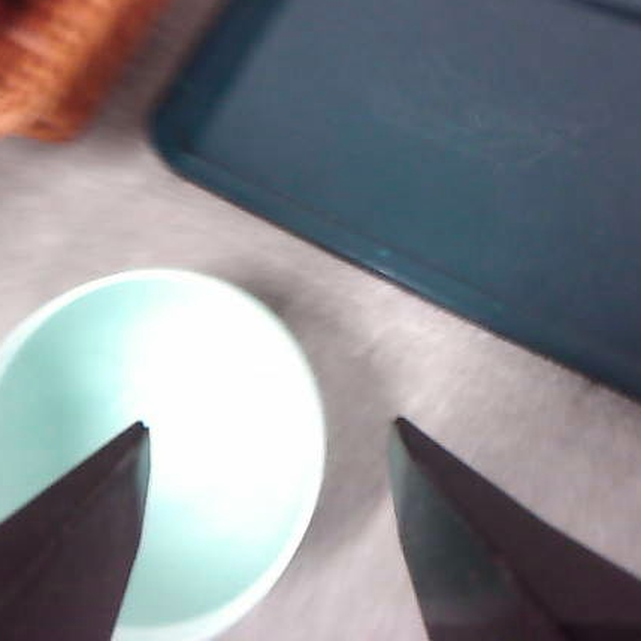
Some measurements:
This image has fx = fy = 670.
<question>the depth at the bowl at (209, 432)?
(1) 0.09 m
(2) 0.26 m
(3) 0.16 m
(4) 0.45 m</question>
<answer>2</answer>
<question>the depth at the basket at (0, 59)?
(1) 0.17 m
(2) 0.34 m
(3) 0.67 m</question>
<answer>2</answer>
<question>the depth at the dark tray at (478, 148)?
(1) 0.63 m
(2) 0.28 m
(3) 0.96 m
(4) 0.42 m</question>
<answer>2</answer>
<question>distance left right from fingers to the dark tray?
(1) left: 0.09 m
(2) right: 0.09 m</question>
<answer>2</answer>
<question>To get the tool pointing straight at the basket, which way do I go and by how much?
(1) left: 0.13 m, up: 0.05 m
(2) left: 0.13 m, down: 0.05 m
(3) right: 0.13 m, down: 0.05 m
(4) right: 0.13 m, up: 0.05 m</question>
<answer>1</answer>
<question>Would the gripper have to move left or right to meet the bowl?
(1) right
(2) left</question>
<answer>2</answer>
